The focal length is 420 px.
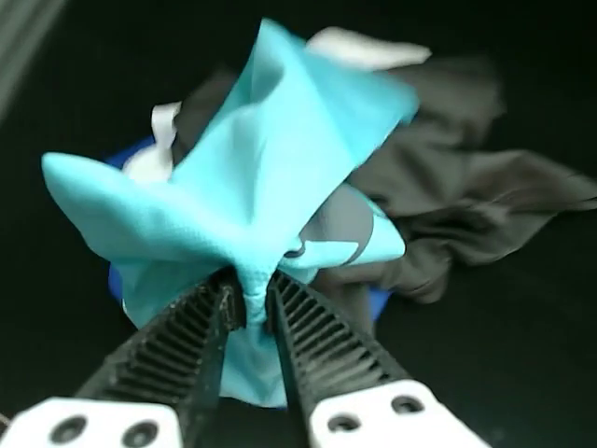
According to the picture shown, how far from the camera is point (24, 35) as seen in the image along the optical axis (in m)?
0.405

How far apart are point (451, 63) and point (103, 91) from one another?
0.294 meters

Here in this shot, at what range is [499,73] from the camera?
1.055 ft

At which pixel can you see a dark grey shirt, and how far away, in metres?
(466, 206), 0.286 metres

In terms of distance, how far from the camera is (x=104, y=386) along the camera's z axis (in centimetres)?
8.1

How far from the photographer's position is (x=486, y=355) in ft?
0.904

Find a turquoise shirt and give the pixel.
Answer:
(253, 196)

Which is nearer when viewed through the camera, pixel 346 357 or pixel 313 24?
pixel 346 357

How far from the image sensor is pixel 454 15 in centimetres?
33.6

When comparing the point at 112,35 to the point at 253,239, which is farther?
the point at 112,35

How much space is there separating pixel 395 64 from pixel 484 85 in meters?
0.067

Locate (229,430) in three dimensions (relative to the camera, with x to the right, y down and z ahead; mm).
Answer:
(-42, 152, 306)

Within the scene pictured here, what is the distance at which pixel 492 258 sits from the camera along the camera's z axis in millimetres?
293

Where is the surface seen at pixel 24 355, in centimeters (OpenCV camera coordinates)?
(-21.7, 11.3, 35.0)

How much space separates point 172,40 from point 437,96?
9.16 inches

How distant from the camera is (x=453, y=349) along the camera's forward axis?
283 mm

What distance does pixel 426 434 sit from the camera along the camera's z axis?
0.236 feet

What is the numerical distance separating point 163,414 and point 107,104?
360mm

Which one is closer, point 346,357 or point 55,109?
point 346,357
